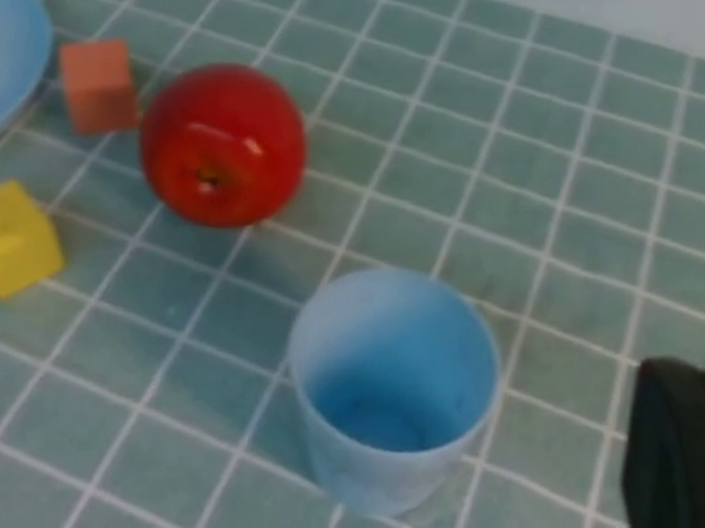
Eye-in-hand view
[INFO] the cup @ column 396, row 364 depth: 16in
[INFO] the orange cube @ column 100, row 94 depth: 20in
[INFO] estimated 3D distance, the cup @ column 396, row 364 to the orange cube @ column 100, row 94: 9in
